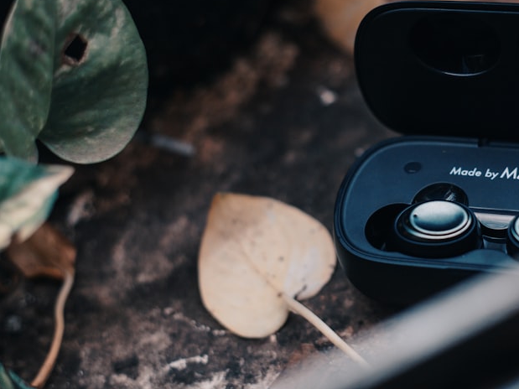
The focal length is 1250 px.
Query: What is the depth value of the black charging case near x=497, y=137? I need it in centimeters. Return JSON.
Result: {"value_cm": 32.4}
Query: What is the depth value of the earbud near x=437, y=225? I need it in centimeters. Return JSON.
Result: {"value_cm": 28.9}
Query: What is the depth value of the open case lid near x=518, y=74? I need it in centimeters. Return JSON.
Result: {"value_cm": 31.3}
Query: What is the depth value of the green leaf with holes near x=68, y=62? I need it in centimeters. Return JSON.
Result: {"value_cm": 28.4}
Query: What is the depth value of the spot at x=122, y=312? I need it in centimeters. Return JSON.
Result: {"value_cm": 32.2}
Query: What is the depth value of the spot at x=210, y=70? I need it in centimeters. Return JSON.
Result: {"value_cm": 38.0}
